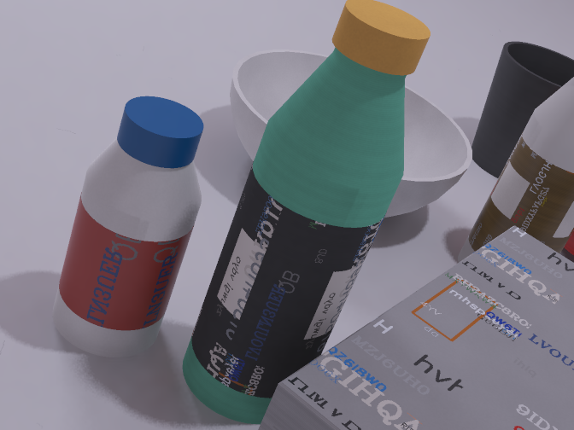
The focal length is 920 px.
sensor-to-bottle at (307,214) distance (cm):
31.4
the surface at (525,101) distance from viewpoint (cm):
60.6
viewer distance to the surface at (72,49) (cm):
59.5
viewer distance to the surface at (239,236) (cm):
33.5
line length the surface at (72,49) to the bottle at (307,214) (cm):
33.5
